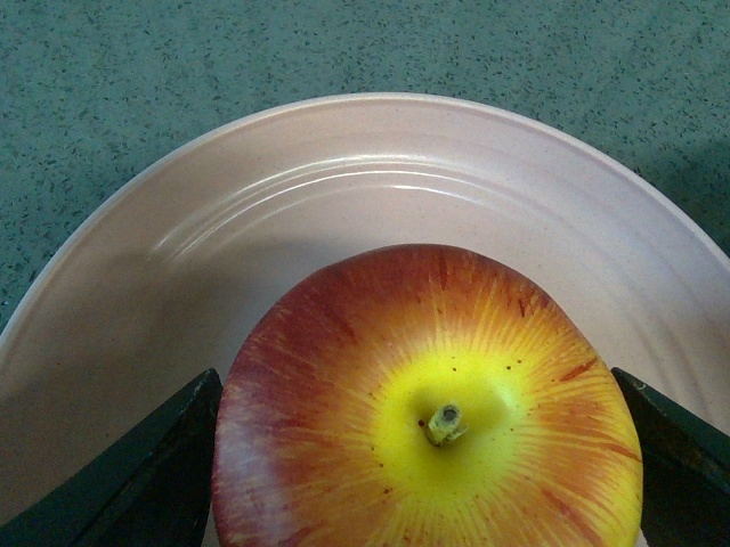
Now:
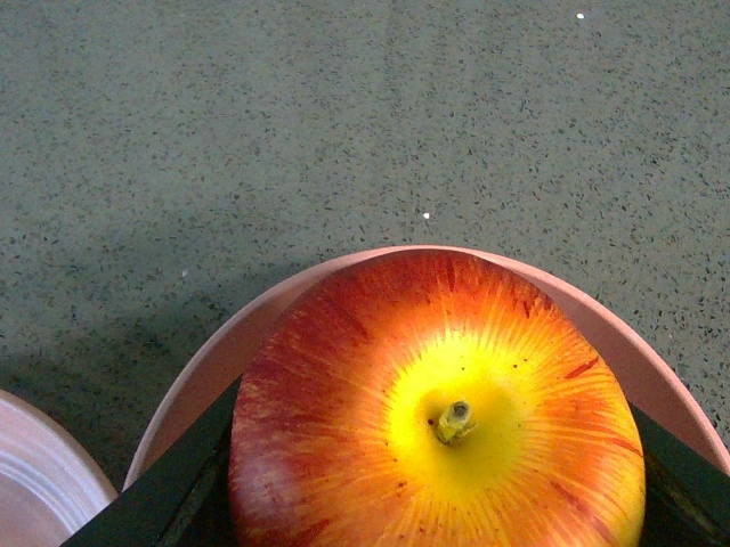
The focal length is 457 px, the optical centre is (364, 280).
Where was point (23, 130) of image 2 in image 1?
out of view
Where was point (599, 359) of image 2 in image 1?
on the gripper
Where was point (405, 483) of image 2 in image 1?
moved
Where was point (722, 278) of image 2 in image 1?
out of view
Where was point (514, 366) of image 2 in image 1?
moved
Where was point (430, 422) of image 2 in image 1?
moved
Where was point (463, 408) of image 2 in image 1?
moved
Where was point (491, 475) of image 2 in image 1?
moved
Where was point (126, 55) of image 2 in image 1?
out of view
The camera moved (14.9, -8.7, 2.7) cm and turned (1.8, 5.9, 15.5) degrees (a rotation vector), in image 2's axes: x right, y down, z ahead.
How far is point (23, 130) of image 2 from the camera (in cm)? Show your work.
Match in image 1: out of view, so can't triangulate
Depth by eye: about 21.8 cm
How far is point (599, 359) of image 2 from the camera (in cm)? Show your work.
Match in image 1: it moves with the camera, so can't triangulate
Depth by eye: about 7.6 cm
